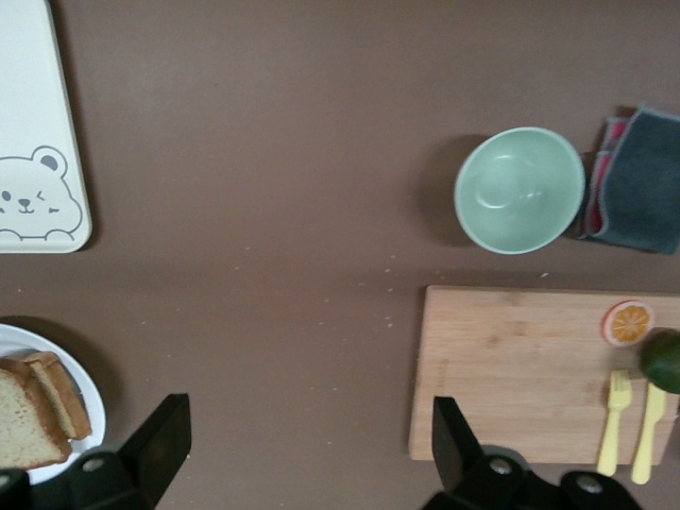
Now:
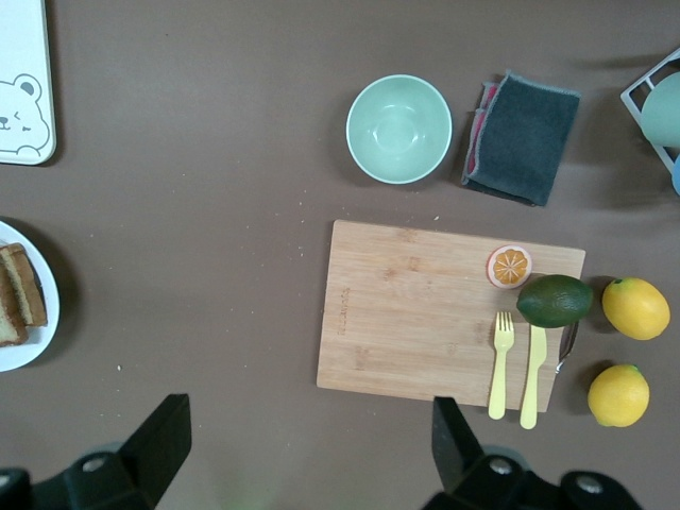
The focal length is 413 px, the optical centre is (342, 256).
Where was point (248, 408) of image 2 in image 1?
[333, 483]
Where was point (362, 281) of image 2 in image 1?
[462, 350]
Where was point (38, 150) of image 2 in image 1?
[71, 233]
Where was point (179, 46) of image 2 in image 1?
[231, 97]
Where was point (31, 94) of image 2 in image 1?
[54, 168]
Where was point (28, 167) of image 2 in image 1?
[60, 254]
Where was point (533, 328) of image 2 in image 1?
[652, 385]
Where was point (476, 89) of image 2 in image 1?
[594, 125]
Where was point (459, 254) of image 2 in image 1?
[572, 314]
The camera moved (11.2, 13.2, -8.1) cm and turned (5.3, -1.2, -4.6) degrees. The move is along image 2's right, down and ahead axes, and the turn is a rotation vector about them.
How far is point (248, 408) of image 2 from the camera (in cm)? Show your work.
Same point in image 1: (333, 483)
Lens distortion: small
With the camera's turn undone = (333, 483) rotated by (-5.3, 1.2, 4.6) degrees = (321, 534)
Disparity in y = 534 − 408 = 126 px
Pixels from centre = 534 − 256 = 278 px
Depth = (focal length × move down − pixels from centre × move ahead) / disparity = (413 × 13.2 − 278 × (-8.1)) / 126 = (5451.6 − (-2251.8)) / 126 = 7703.4 / 126 = 61.1 cm
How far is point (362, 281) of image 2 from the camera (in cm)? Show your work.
Same point in image 1: (462, 350)
Lens distortion: small
With the camera's turn undone = (462, 350) rotated by (-5.3, 1.2, 4.6) degrees = (465, 402)
Disparity in y = 402 − 281 = 121 px
Pixels from centre = 402 − 256 = 146 px
Depth = (focal length × move down − pixels from centre × move ahead) / disparity = (413 × 13.2 − 146 × (-8.1)) / 121 = (5451.6 − (-1182.6)) / 121 = 6634.2 / 121 = 54.8 cm
